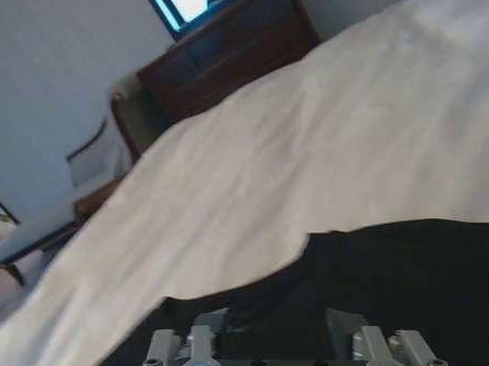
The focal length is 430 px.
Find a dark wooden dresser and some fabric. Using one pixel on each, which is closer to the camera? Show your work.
Dark wooden dresser: at (262, 33), depth: about 264.0 cm
Fabric: at (458, 105), depth: about 46.3 cm
Compare the depths: 46.3 < 264.0
Closer: fabric
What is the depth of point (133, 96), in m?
2.800
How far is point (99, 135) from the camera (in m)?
3.488
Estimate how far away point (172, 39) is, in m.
3.152
